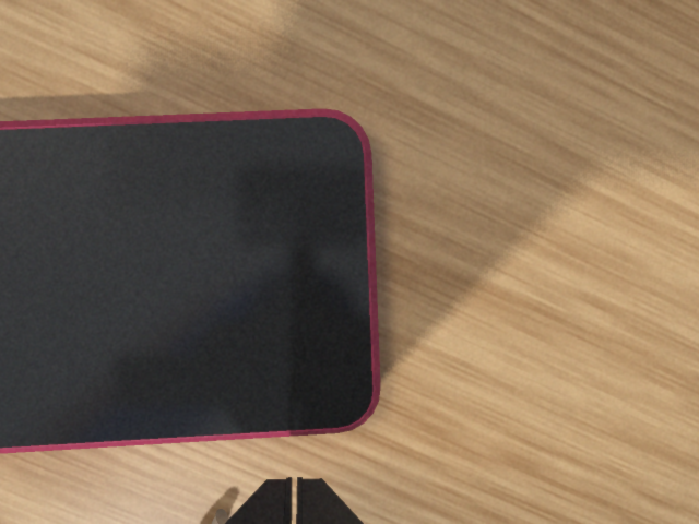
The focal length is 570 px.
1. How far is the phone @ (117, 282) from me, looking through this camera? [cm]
approx. 12.2 cm
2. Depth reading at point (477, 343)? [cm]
approx. 13.9 cm
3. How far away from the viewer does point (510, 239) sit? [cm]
approx. 13.7 cm
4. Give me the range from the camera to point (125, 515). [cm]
approx. 13.6 cm
